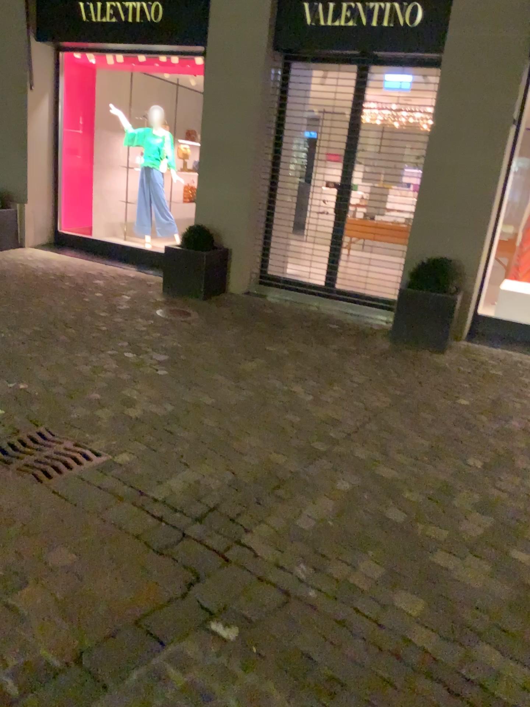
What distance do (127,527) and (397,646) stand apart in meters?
1.08

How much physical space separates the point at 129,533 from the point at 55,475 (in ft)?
1.85

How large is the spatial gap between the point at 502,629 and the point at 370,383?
7.52 ft

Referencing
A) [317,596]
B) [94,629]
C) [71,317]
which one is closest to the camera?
[94,629]

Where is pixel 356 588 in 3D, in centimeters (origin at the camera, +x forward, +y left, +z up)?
(210, -33, -87)

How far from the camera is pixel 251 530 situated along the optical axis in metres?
2.37

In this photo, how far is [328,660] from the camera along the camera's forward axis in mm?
1748

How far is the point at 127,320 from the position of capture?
16.1 feet

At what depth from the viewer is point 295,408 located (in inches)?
142

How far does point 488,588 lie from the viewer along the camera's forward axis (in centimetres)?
216

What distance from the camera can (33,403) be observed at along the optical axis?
330 centimetres

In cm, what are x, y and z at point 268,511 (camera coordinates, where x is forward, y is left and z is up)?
(252, -2, -71)

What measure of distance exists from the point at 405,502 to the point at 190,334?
99.4 inches

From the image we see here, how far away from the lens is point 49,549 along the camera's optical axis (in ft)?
6.89

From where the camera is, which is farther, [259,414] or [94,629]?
[259,414]

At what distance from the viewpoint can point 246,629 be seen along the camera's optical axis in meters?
1.83

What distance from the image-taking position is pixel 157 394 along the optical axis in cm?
358

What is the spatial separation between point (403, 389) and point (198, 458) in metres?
1.81

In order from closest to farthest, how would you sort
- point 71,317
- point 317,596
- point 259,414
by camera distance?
point 317,596
point 259,414
point 71,317

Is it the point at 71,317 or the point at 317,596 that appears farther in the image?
the point at 71,317

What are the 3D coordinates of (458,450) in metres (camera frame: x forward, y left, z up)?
(3.27, -1.09, -0.58)

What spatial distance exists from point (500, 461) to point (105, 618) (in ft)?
7.38

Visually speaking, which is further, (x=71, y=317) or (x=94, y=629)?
(x=71, y=317)
